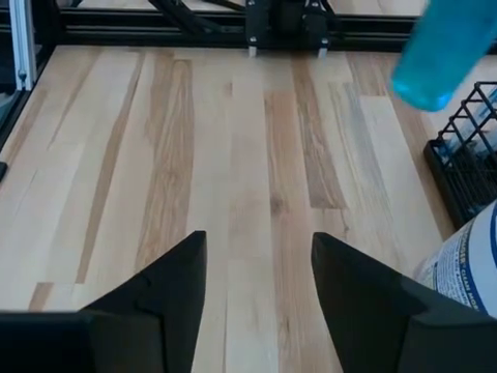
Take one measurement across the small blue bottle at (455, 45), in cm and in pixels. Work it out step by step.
Real span ~ 3.4 cm
Edge pixels: (421, 19), (477, 62)
Span in pixels = sqrt((477 - 421)**2 + (62 - 19)**2) = 71 px
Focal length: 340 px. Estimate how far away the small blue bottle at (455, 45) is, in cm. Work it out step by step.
Depth = focal length * real span / span in pixels = 340 * 3.4 / 71 = 16.3 cm
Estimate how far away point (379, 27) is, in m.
0.544
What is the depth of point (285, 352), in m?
0.280
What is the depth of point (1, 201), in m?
0.359
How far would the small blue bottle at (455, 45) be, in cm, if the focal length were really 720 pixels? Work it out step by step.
Depth = focal length * real span / span in pixels = 720 * 3.4 / 71 = 34.5 cm
